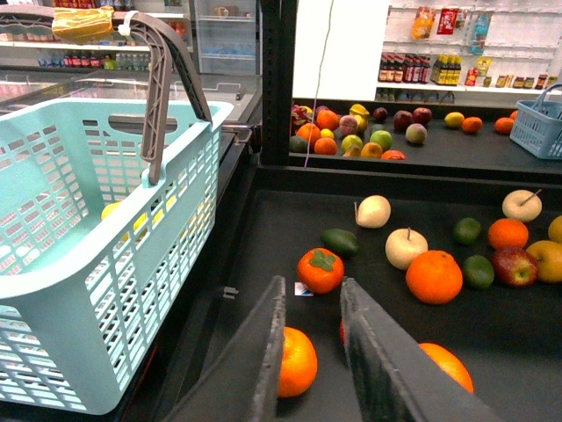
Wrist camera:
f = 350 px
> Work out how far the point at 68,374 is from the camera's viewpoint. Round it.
25 cm.
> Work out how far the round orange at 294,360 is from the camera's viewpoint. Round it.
47 cm.
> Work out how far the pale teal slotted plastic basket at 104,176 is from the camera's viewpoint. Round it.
55 cm.
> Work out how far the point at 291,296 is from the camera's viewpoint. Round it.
66 cm.
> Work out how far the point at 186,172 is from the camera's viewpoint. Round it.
37 cm.
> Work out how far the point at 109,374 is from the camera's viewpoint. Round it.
28 cm.
